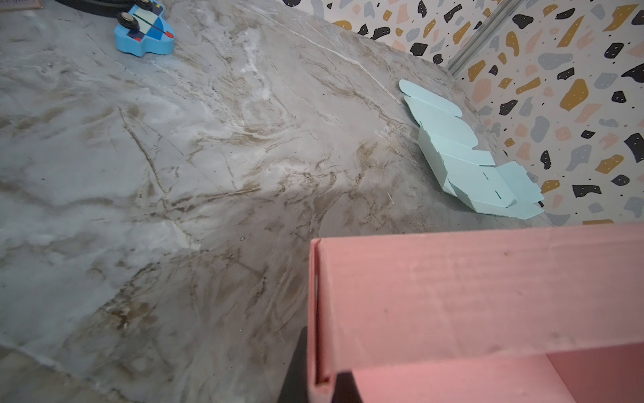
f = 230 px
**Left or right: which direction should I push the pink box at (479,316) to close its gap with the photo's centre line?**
left

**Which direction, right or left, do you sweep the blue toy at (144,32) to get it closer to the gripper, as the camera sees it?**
right

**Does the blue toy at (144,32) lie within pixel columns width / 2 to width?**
no

